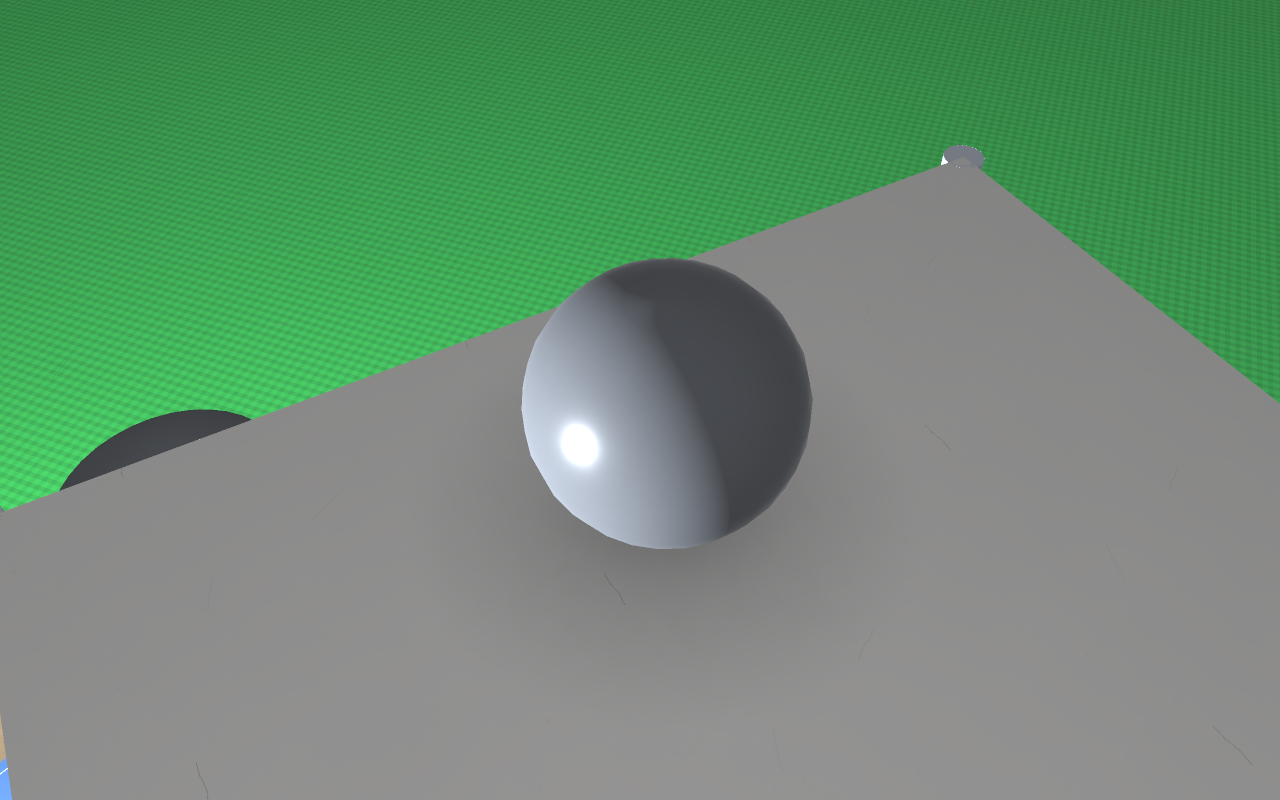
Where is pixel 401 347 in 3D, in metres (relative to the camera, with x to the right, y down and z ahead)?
(-0.244, -0.054, 1.071)

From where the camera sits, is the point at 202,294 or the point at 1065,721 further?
the point at 202,294

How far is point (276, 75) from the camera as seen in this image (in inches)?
55.95

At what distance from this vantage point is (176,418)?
38.86 inches

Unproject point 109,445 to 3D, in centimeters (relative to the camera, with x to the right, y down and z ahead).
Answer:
(-49.0, 4.2, 96.6)

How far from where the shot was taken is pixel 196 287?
1.136 m

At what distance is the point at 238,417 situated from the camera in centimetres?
98.5

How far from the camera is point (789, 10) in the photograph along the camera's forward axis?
1524mm

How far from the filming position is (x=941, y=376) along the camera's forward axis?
293 mm

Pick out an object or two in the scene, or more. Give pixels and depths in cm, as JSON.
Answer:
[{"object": "ball", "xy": [667, 403], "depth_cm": 20.9}]

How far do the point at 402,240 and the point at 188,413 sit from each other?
0.317 meters

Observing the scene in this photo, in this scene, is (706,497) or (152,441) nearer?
(706,497)

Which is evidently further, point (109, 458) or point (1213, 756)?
point (109, 458)

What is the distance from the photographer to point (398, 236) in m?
1.190

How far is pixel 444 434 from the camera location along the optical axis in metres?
0.281

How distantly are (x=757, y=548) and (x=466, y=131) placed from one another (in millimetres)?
1164

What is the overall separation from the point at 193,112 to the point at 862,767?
1.382 m

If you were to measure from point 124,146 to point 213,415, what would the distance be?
1.726 feet
